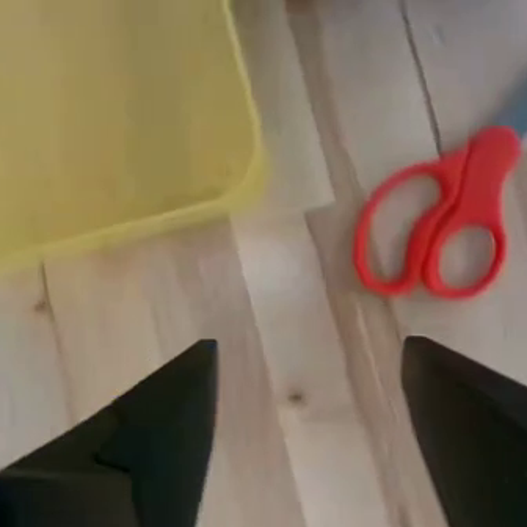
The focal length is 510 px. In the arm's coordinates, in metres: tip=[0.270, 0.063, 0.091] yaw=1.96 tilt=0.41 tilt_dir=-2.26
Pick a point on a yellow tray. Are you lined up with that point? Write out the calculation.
Yellow tray: at (16, 130)
Spot straight below the gripper: (349, 326)
Offset right in the picture ≈ -0.149 m
Offset up in the picture ≈ 0.087 m
Picture right, in the arm's axes = (cos(yaw), sin(yaw)) = (cos(1.96), sin(1.96)) = (-0.379, 0.925)
Picture up, in the arm's axes = (-sin(yaw), cos(yaw)) = (-0.925, -0.379)
Move = offset right * picture right + offset up * picture up = -0.149 * (-0.379, 0.925) + 0.087 * (-0.925, -0.379) = (-0.024, -0.171) m
Target = tip + move = (0.270, 0.063) + (-0.024, -0.171) = (0.246, -0.108) m
Length of the move = sqrt((-0.024)^2 + (-0.171)^2) = 0.173 m
Lined up (within 0.02 m)? 0.173 >= 0.02, so no
